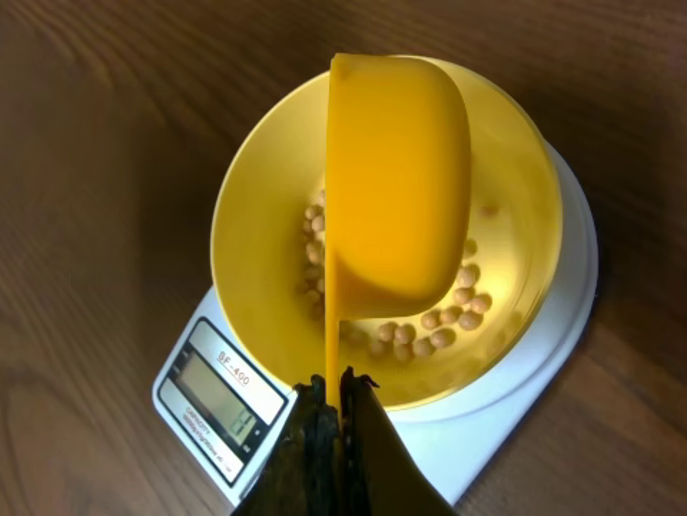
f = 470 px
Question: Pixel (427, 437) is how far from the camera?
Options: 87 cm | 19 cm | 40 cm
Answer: 19 cm

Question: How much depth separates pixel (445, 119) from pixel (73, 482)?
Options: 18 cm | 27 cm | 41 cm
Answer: 18 cm

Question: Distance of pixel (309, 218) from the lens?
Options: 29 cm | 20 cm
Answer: 20 cm

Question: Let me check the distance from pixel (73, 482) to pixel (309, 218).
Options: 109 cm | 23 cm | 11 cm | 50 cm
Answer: 23 cm

